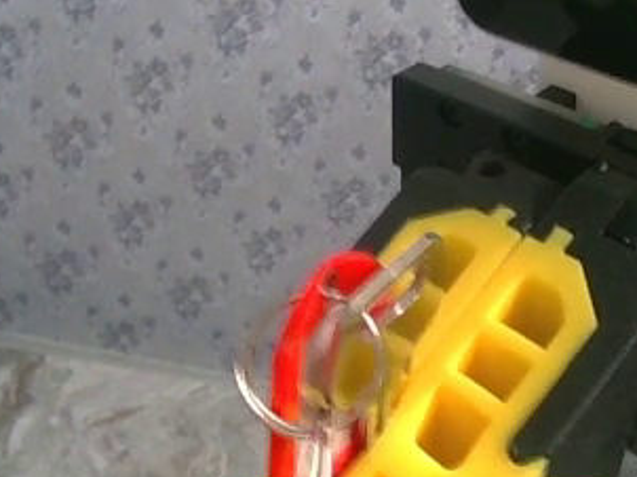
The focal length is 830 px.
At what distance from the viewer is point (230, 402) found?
2.336 ft

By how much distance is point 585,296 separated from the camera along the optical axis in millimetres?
128

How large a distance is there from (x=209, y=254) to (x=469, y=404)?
2.080 feet

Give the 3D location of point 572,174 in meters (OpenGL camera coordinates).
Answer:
(0.048, 0.012, -0.152)

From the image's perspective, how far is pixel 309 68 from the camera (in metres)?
0.654

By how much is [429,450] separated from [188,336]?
683mm

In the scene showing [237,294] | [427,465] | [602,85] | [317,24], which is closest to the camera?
[427,465]

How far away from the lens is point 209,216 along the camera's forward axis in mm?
729

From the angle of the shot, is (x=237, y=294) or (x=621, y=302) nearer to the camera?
(x=621, y=302)

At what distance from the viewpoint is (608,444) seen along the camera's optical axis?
135 mm

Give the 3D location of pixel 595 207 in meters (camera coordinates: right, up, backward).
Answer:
(0.047, 0.005, -0.137)

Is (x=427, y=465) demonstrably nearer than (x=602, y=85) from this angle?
Yes

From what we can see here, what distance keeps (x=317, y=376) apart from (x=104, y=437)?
59.1 centimetres

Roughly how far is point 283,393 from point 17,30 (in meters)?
0.619

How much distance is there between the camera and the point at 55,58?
2.172 ft

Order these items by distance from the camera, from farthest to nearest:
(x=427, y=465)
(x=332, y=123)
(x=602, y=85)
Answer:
(x=332, y=123), (x=602, y=85), (x=427, y=465)

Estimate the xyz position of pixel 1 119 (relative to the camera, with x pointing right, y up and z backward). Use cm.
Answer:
(-25.5, 9.7, -69.2)

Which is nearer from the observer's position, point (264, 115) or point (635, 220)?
point (635, 220)

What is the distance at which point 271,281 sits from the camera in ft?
2.493

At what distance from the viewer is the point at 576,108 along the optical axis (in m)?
0.170

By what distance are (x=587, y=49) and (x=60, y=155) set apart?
63.1cm

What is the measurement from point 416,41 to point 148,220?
0.914 ft

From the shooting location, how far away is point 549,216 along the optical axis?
0.456ft
